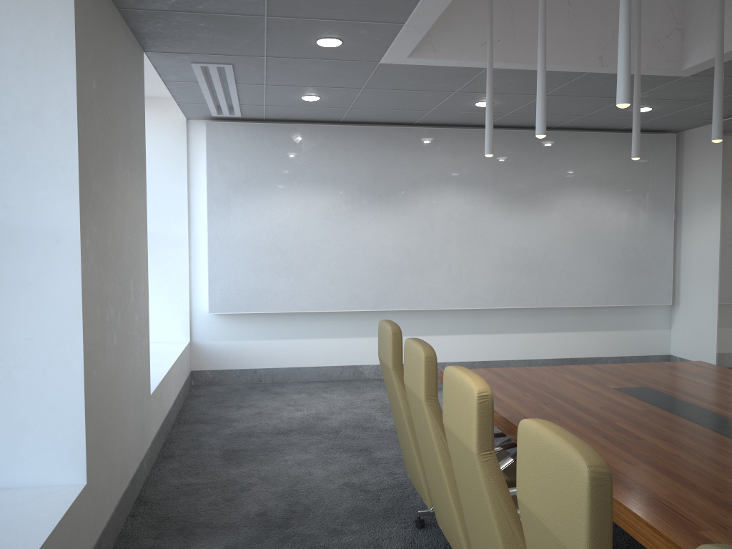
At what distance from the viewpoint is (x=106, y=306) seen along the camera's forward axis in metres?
3.95

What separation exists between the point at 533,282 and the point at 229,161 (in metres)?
4.46

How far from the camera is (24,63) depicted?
331cm

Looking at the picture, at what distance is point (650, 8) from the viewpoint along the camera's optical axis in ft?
18.9

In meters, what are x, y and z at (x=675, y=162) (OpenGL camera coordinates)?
(4.46, 1.62, -9.15)

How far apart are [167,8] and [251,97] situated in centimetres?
269

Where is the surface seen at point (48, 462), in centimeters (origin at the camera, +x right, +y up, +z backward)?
(-172, -102, -343)

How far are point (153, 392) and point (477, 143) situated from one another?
5.40 meters

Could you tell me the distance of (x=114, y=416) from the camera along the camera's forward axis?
13.5ft

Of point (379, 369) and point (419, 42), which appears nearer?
point (419, 42)

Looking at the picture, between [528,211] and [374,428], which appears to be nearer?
[374,428]

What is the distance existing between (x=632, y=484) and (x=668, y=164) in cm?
763

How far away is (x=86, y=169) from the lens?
3519 mm

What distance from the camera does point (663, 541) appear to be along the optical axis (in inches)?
88.1

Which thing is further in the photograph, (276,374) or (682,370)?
(276,374)

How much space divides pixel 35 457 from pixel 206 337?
16.5 feet

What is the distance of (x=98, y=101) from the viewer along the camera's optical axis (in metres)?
3.80

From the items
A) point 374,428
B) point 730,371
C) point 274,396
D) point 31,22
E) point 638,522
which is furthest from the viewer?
point 274,396

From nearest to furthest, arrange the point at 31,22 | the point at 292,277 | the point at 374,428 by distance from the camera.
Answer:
1. the point at 31,22
2. the point at 374,428
3. the point at 292,277

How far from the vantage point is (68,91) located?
335 centimetres

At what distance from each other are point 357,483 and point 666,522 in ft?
9.98

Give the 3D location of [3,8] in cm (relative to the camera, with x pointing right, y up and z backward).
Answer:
(-187, 138, -328)

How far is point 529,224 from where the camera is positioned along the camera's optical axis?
8849mm
